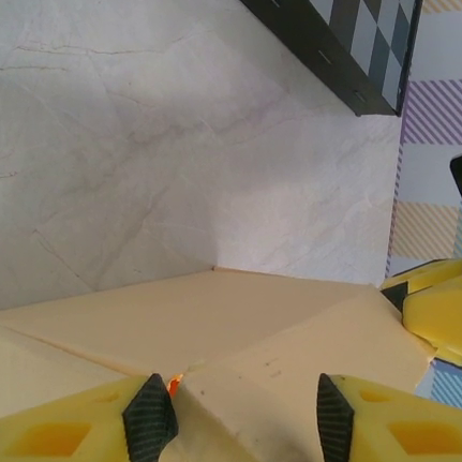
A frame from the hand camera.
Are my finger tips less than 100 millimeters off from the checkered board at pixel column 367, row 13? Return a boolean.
False

